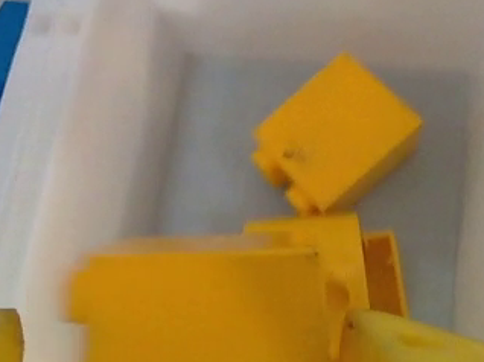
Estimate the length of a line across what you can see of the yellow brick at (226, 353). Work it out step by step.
Real size: about 4.1 cm
Edges: (86, 356), (328, 352)
Apparent size = sqrt((328 - 86)^2 + (356 - 352)^2) = 242 px
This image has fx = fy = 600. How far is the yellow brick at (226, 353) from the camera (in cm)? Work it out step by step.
Depth = focal length * real size / apparent size = 600 * 4.1 / 242 = 10.2 cm
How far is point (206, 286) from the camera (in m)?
0.099
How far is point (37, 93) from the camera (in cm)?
15.3
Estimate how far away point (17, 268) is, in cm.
13.7
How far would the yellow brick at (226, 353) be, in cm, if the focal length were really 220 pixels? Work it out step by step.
Depth = focal length * real size / apparent size = 220 * 4.1 / 242 = 3.7 cm
